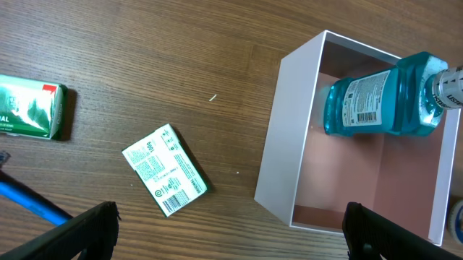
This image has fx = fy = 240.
**Question:** How far should you strafe to line up with the box at <381, 170> (cm)? A rough figure will do.
**Answer:** right 22 centimeters

**Question:** Along the approach vector, what's the offset from the TCP to the bottle at <393, 101> (cm)? A rough figure will do.
**Answer:** 14 centimeters

**Question:** How far left/right must the TCP travel to sit in line with the green packet at <32, 98> (cm)? A rough figure will do.
**Answer:** left 19 centimeters

**Question:** The bottle at <393, 101>: left or right of the hand?
**Answer:** right

